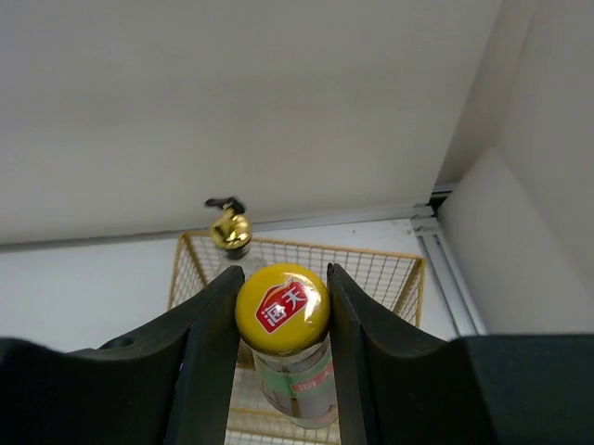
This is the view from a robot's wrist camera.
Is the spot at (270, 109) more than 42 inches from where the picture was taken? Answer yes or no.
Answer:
No
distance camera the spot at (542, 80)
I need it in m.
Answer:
0.468 metres
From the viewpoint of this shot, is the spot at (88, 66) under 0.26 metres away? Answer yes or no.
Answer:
No
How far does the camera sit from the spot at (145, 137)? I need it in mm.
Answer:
543 millimetres
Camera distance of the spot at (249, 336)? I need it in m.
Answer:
0.118 metres
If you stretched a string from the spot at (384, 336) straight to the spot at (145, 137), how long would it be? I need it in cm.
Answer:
55.0 centimetres
